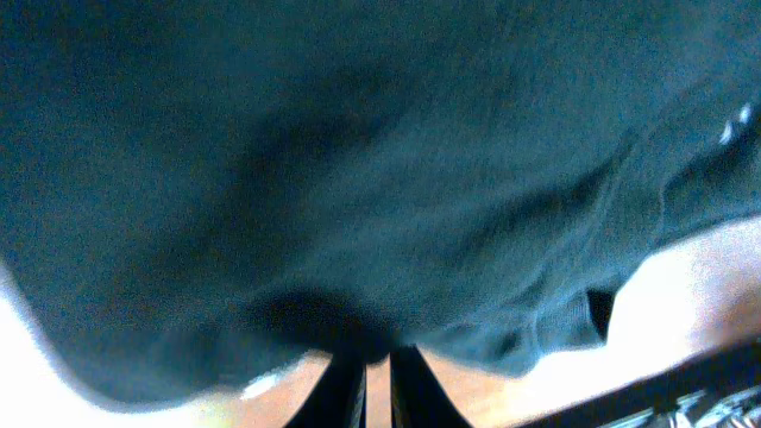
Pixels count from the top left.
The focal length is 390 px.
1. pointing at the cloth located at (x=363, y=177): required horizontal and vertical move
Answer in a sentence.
Getting the TCP in line with the cloth takes 0.004 m to the left and 0.035 m up.
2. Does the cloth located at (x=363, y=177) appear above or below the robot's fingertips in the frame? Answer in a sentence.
In the frame, the cloth located at (x=363, y=177) is above the robot's fingertips.
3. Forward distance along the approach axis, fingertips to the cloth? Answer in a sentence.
The axial distance from the jaws to the cloth is 0.029 m.
